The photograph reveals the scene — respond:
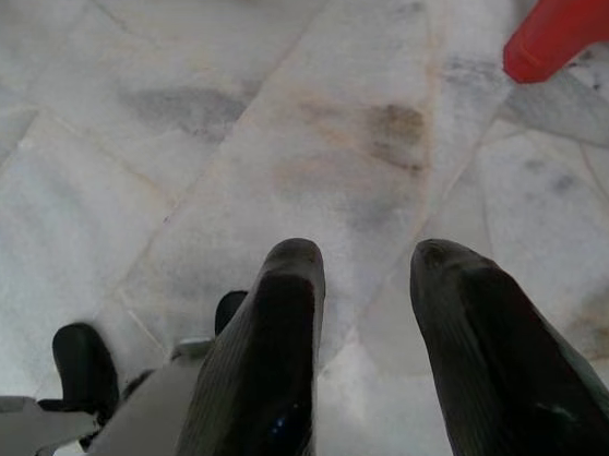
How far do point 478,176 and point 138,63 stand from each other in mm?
565

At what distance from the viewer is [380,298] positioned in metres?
0.656

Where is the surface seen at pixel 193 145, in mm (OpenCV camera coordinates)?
(-172, -128, 686)

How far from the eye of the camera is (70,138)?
0.696 m

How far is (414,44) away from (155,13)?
0.422 metres

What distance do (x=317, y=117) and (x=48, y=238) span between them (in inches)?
17.96

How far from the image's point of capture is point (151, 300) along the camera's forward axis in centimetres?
66.2

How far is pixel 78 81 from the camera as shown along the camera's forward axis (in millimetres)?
707

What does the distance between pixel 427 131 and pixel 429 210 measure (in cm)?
12.2

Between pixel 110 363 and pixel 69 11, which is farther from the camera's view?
pixel 69 11

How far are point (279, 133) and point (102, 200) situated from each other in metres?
0.295

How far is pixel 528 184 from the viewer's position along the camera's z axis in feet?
2.190

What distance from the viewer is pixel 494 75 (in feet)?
2.244

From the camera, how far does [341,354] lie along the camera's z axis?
0.652 metres

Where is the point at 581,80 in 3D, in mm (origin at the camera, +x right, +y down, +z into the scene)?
(430, -230, 681)

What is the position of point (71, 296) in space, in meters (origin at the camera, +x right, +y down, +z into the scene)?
(-0.354, 0.104, 0.669)

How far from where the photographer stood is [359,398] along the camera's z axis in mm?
646

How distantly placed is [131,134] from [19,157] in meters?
0.185

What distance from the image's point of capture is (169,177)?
26.84 inches
